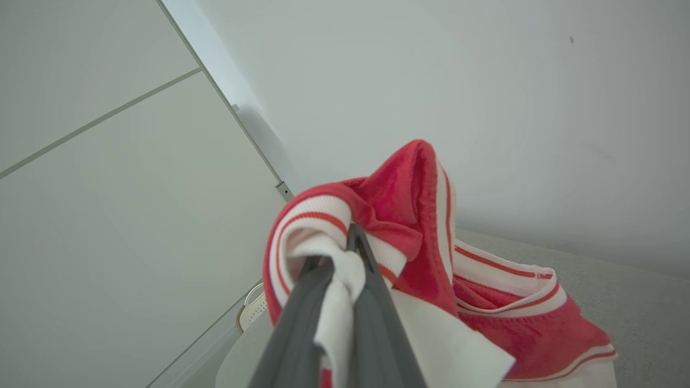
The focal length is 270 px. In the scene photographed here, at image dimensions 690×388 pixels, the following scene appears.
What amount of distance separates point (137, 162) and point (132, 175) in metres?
0.034

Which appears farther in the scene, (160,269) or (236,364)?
(160,269)

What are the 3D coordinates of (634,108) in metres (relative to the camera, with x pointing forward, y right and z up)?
(0.286, 0.333, 0.099)

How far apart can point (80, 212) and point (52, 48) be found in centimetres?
35.3

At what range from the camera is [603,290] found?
0.281 metres

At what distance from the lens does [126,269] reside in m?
0.630

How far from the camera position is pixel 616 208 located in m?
0.360

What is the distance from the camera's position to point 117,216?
0.611m

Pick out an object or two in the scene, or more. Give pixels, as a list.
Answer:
- garment (409, 216)

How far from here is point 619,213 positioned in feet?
1.192

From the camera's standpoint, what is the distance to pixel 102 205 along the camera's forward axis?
0.592m

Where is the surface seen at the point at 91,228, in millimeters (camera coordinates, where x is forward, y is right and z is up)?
(582, -570, -77)

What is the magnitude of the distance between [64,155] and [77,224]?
153 millimetres

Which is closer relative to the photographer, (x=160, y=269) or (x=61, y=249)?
(x=61, y=249)

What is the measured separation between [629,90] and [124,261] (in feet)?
3.139

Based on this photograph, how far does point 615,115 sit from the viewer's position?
291 mm

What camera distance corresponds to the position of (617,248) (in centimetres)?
39.6

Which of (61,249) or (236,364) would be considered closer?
(236,364)
